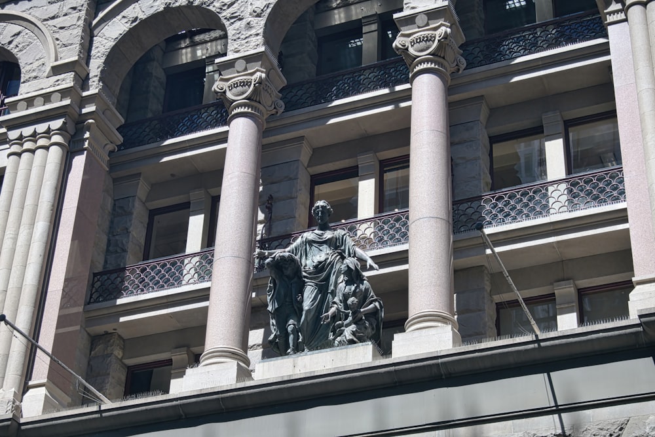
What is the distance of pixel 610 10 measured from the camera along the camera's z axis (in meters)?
24.6

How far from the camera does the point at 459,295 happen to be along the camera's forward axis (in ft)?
81.4

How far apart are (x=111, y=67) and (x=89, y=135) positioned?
192 centimetres

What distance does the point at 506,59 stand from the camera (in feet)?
89.8

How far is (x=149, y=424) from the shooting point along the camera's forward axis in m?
21.6

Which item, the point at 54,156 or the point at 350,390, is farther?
the point at 54,156

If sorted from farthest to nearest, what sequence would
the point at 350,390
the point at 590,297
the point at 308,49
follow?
the point at 308,49 > the point at 590,297 > the point at 350,390

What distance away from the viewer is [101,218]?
1142 inches

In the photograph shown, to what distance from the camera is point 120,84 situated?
29094mm

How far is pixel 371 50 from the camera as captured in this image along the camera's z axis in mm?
30156

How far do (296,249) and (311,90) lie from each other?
6.91m

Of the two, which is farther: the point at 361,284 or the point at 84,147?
the point at 84,147

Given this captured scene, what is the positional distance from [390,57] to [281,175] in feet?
14.1

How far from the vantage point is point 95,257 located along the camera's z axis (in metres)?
28.4

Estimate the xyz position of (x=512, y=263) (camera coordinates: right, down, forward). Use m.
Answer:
(3.62, 0.87, 24.98)

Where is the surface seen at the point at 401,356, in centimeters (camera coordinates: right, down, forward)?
(118, 222, 2052)

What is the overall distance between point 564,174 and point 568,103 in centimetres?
192

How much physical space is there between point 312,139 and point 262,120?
84.1 inches

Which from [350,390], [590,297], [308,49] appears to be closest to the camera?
[350,390]

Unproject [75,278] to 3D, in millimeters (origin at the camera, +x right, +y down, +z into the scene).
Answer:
(-5204, 1245, 26391)

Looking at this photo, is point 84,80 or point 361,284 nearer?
point 361,284

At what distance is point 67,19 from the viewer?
29.4m

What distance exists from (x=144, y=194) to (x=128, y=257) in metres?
1.89
